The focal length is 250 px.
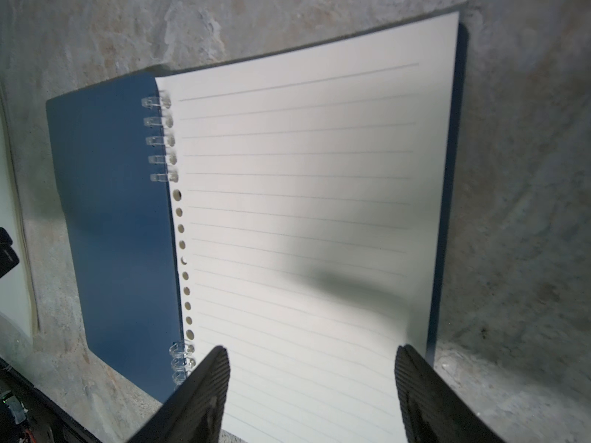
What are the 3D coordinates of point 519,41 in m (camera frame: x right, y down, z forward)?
(0.073, -0.055, 0.078)

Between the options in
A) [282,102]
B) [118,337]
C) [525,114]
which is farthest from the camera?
[118,337]

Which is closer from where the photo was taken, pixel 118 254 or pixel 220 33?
pixel 220 33

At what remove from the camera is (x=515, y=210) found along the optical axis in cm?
8.5

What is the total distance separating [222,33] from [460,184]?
12.9cm

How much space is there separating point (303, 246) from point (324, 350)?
5.2cm

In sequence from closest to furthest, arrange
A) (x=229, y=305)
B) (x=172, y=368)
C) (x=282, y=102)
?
(x=282, y=102) → (x=229, y=305) → (x=172, y=368)

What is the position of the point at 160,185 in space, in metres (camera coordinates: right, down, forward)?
(-0.086, -0.021, 0.162)

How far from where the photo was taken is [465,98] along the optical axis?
0.086 meters

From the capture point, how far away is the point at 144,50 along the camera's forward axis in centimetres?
15.2

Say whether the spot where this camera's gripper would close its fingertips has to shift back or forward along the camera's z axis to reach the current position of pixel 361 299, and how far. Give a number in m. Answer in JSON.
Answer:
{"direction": "forward", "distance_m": 0.020}

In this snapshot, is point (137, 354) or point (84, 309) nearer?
point (137, 354)

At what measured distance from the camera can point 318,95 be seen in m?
0.108

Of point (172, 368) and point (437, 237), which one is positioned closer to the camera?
point (437, 237)

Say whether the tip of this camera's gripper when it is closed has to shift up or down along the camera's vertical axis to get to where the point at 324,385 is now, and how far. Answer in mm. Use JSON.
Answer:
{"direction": "down", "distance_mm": 31}

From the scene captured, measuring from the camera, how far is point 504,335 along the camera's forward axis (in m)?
0.093

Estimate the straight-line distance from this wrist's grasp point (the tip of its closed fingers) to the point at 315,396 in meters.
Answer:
0.057

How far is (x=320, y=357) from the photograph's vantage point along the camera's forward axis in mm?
131

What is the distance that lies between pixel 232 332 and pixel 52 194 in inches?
8.21

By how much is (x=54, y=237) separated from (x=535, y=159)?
1.134 feet

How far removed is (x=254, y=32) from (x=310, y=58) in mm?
33

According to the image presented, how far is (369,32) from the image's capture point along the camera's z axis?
96 millimetres

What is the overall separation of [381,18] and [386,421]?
6.51 inches

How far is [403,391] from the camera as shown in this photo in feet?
0.294

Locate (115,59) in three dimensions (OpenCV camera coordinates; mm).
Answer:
(-117, -98, 165)

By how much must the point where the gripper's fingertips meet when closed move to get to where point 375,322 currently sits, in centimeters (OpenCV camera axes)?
(3.3, -0.6, 1.9)

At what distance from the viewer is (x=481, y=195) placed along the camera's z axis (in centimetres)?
8.9
